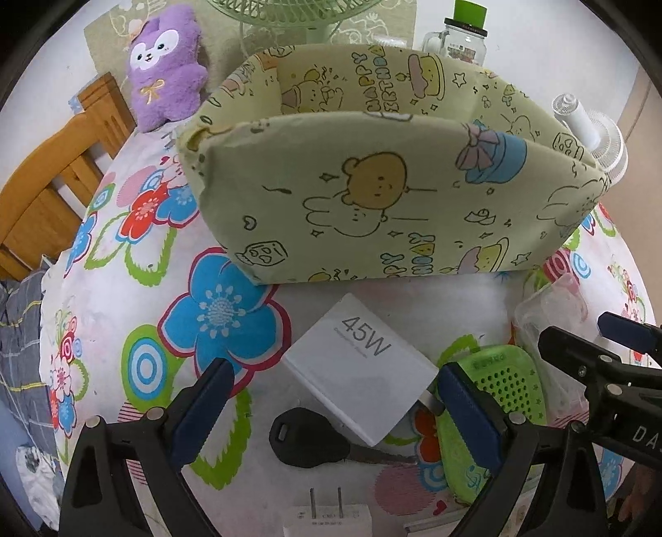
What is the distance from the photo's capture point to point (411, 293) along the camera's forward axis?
0.470ft

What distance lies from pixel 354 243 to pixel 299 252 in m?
0.024

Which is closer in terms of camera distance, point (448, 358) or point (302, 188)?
point (302, 188)

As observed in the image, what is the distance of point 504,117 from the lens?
12.8 cm

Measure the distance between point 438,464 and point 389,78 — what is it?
26.2 cm

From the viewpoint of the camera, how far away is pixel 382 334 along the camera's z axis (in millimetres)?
108

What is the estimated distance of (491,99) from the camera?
13.5 cm

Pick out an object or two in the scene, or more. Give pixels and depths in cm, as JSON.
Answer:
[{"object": "fabric bin", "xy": [372, 207], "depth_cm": 8.4}]

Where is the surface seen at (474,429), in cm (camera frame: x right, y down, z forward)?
(5.1, 5.1, 7.1)

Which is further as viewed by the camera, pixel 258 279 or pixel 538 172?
pixel 258 279

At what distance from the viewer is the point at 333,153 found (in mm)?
61

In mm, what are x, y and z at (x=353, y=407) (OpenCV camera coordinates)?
(8, 49, 96)

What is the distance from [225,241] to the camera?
0.322 ft

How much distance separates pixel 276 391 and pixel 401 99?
22.9 cm

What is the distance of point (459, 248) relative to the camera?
0.111 m

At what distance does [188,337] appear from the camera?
0.438 ft

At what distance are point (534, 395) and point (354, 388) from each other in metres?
0.111
